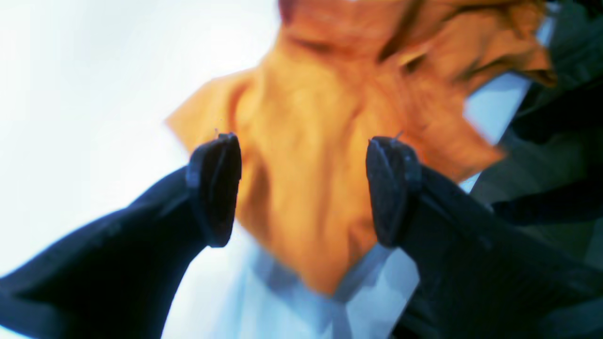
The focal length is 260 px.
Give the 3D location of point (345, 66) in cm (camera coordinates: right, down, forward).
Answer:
(3.0, -8.1, 19.5)

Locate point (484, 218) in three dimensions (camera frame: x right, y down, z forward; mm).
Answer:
(43, 11, 62)

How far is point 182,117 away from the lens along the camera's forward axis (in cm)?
15.8

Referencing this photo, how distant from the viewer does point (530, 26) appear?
0.760 feet

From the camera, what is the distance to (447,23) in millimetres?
214

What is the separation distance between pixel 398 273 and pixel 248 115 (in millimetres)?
147

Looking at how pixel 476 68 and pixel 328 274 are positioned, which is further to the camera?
pixel 476 68

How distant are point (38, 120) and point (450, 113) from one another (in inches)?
11.00

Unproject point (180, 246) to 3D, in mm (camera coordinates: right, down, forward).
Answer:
(-36, 21, 73)

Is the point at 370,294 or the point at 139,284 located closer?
the point at 139,284

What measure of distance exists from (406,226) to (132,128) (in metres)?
0.171

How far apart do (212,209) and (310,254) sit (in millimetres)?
91

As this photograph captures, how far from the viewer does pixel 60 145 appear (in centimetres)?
15.3

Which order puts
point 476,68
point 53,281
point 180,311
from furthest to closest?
point 476,68 > point 180,311 > point 53,281

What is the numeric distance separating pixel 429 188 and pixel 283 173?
0.337 feet

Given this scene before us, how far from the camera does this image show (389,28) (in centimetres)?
19.4

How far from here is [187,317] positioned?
0.144m

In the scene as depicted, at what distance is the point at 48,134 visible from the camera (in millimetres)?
153

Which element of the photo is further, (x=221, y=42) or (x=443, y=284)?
(x=221, y=42)

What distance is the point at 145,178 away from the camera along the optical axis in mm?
158

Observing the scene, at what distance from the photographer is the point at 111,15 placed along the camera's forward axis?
6.88 inches

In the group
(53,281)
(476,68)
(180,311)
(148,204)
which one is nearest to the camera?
(53,281)

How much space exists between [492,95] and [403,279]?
0.184 m
